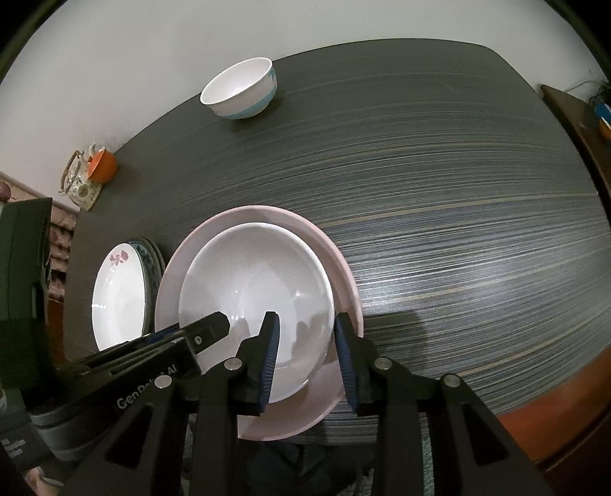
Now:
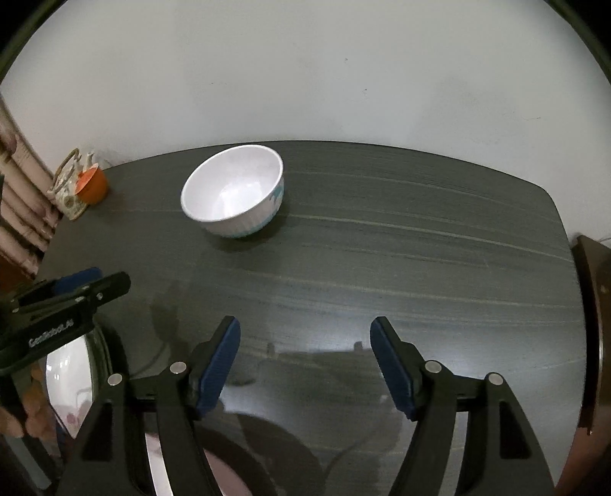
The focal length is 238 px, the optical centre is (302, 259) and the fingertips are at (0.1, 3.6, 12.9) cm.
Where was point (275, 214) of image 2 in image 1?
[274, 94]
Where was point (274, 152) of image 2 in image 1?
[261, 57]
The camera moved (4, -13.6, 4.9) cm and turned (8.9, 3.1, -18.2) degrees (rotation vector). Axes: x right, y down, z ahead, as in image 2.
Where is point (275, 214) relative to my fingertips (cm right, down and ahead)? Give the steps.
Match in image 1: (274, 94)
Lens distortion: too large to triangulate
Estimated depth ≈ 22.5 cm
Right of the camera ≈ -2.6 cm
Down from the camera ≈ -4.4 cm
From the fingertips = (right, down, depth) − fingertips = (-2.6, -4.4, 22.5) − (0.1, 3.6, 12.9) = (-2.7, -8.0, 9.6) cm
Between the fingers? no
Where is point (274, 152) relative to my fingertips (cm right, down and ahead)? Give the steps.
Match in image 1: (261, 57)
Lens distortion: too large to triangulate
Estimated depth ≈ 22.0 cm
Right of the camera ≈ -2.8 cm
Down from the camera ≈ -10.8 cm
From the fingertips = (right, down, depth) − fingertips = (-2.8, -10.8, 22.0) − (0.1, 3.6, 12.9) = (-2.9, -14.4, 9.1) cm
Between the fingers? no
